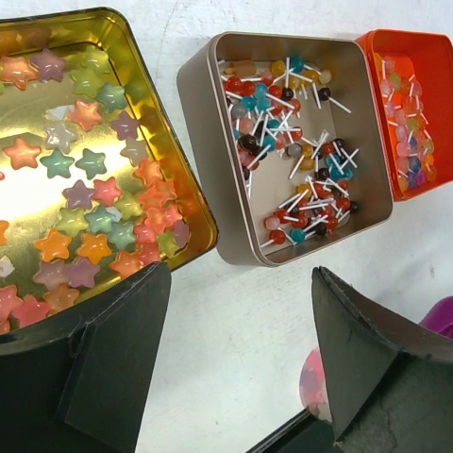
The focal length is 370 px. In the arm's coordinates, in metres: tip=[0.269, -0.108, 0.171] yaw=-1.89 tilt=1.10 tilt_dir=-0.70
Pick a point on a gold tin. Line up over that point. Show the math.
Gold tin: pixel (240, 217)
Spot straight below the gripper: (124, 267)
Error right in the image ~ 0.072 m
Error up in the image ~ 0.038 m
Image right, in the arm's axes = (cos(yaw), sin(yaw)) = (cos(-1.89), sin(-1.89)) = (-0.314, -0.949)
Image up, in the arm's axes = (-sin(yaw), cos(yaw)) = (0.949, -0.314)
Move = error right * image right + error up * image up = 0.072 * (-0.314, -0.949) + 0.038 * (0.949, -0.314) = (0.013, -0.080) m
New position = tip + move = (0.269, -0.108) + (0.013, -0.080) = (0.282, -0.188) m
Distance to move = sqrt(0.013**2 + (-0.080)**2) = 0.081 m
Lined up before the move (within 0.02 m)? 0.081 >= 0.02, so no
